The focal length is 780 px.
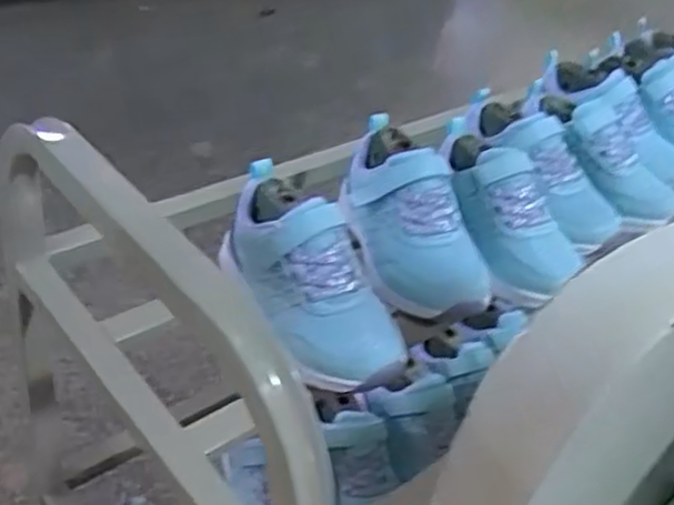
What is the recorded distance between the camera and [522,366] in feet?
0.980

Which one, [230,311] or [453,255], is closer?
[230,311]

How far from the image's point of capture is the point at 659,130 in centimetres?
69.8

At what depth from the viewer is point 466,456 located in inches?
12.61

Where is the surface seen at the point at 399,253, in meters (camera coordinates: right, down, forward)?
(0.041, 0.000, 0.520)

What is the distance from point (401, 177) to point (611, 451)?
0.798ft

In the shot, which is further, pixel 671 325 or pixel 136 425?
pixel 136 425

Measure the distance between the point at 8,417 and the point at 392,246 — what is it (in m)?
1.456

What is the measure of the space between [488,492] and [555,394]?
5.3 cm

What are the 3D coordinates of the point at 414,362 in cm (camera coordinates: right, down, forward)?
(6.8, 9.7, 70.4)

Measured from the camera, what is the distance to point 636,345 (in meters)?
0.283

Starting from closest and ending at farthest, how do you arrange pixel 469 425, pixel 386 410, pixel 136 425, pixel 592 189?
pixel 469 425 < pixel 136 425 < pixel 592 189 < pixel 386 410

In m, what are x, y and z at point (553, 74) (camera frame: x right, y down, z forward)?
(0.199, -0.164, 0.717)

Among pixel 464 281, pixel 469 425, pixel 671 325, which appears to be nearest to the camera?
pixel 671 325

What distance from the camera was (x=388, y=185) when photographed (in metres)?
0.529

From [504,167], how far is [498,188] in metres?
0.016

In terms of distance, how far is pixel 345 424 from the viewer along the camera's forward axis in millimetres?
636

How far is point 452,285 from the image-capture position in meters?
0.499

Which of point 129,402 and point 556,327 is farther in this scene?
point 129,402

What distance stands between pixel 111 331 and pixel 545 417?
0.899 feet

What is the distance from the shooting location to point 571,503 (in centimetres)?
35.3

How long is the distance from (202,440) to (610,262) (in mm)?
225

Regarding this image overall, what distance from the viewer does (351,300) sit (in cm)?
45.0
